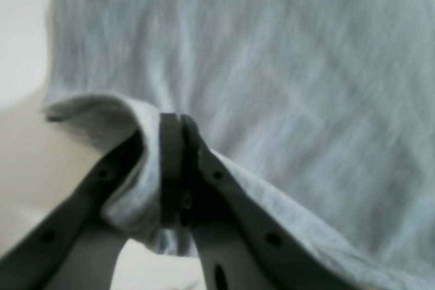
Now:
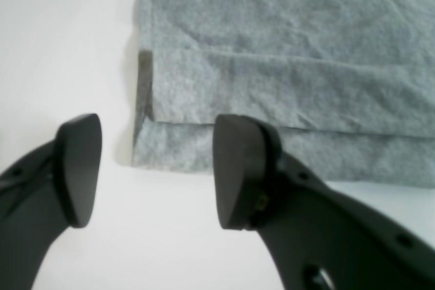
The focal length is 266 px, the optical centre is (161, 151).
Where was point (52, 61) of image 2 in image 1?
out of view
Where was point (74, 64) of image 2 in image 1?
out of view
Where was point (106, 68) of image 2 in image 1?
out of view
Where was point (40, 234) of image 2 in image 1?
on the gripper
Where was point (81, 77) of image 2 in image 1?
out of view
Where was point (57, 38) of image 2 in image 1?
out of view
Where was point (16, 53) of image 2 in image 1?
out of view
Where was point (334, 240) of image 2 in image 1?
on the gripper
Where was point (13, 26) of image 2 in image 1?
out of view
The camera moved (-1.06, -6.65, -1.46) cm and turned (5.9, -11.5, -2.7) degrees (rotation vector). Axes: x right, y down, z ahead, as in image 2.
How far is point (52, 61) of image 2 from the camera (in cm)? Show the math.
Same point in image 1: out of view, so can't triangulate
Depth: about 26.6 cm
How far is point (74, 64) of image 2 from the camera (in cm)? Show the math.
Same point in image 1: out of view, so can't triangulate
Depth: about 26.0 cm
